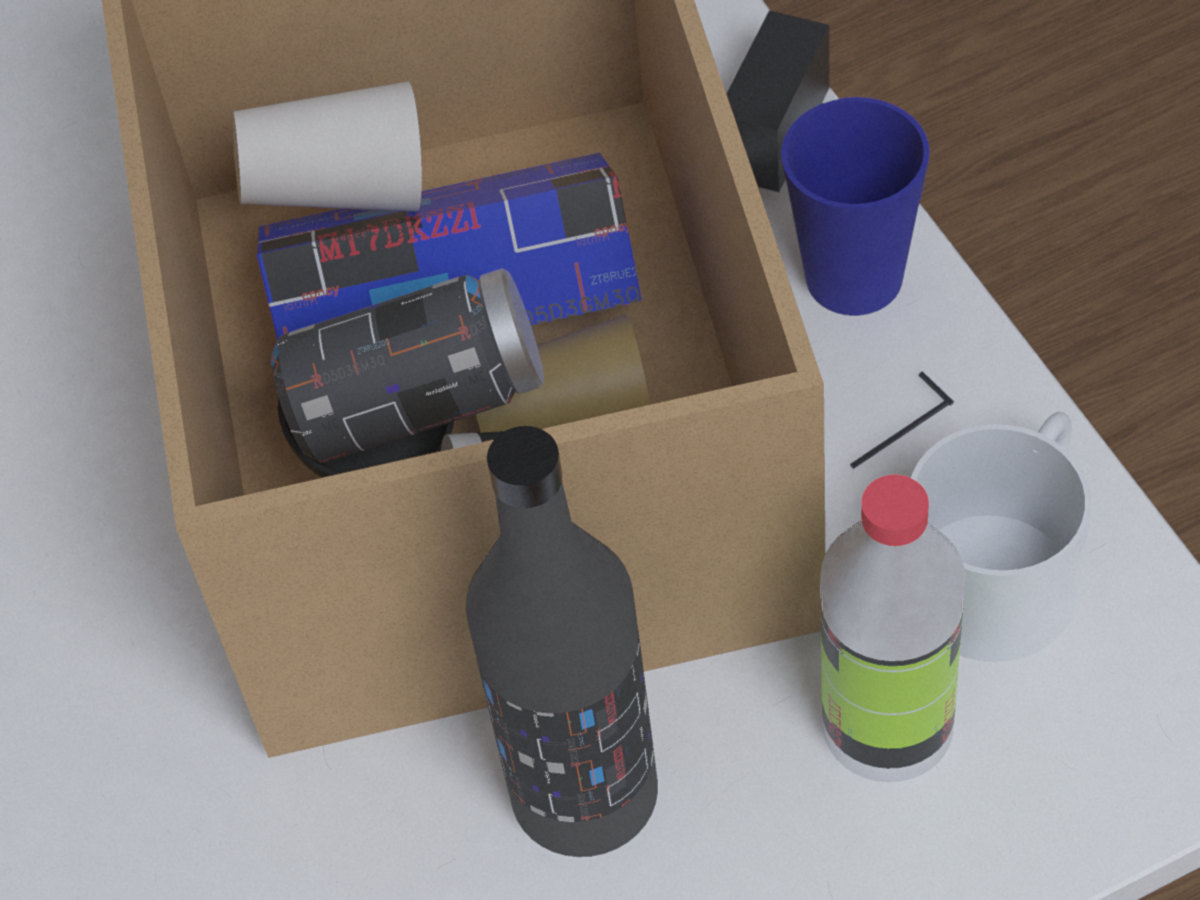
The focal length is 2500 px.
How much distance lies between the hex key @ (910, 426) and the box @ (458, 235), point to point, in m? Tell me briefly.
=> Roughly 0.27 metres in a straight line.
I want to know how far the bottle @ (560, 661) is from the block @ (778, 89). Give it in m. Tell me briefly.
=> Roughly 0.49 metres.
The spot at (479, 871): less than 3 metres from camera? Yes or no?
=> yes
